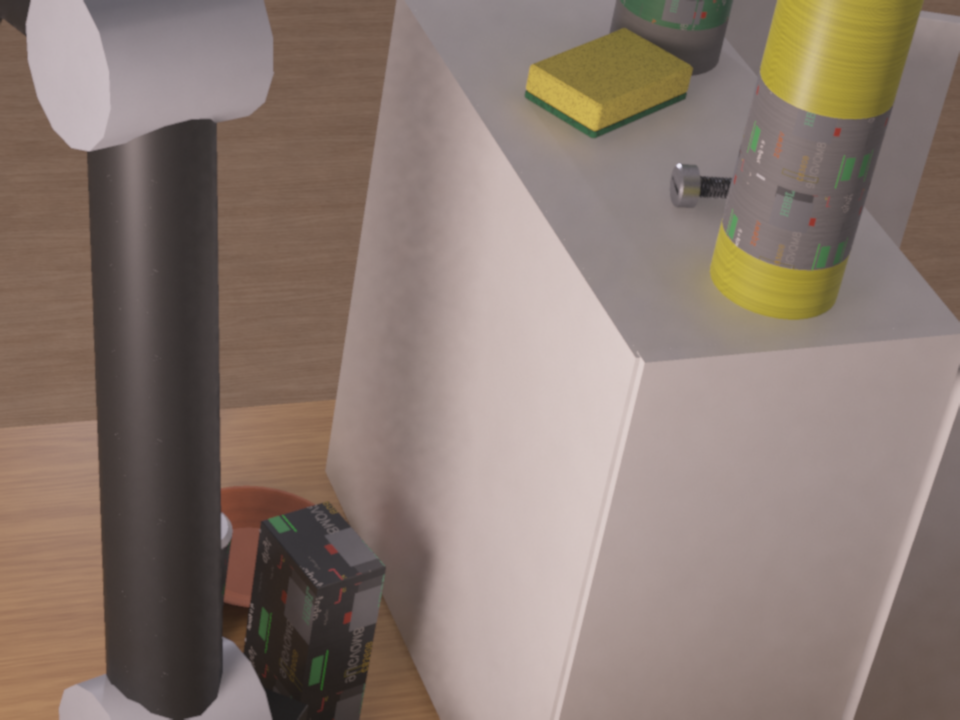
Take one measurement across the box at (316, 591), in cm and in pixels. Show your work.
Actual size ≈ 15.5 cm
Endpoints: (302, 702), (328, 502)
Apparent size = sqrt((328 - 302)^2 + (702 - 502)^2) = 202 px
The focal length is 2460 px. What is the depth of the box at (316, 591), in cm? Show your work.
Distance = focal length * actual size / apparent size = 2460 * 15.5 / 202 = 188.8 cm
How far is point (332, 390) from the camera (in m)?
3.590
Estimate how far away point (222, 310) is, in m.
3.709
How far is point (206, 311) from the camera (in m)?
1.566
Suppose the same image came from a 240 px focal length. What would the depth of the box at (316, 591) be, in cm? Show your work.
Distance = focal length * actual size / apparent size = 240 * 15.5 / 202 = 18.4 cm
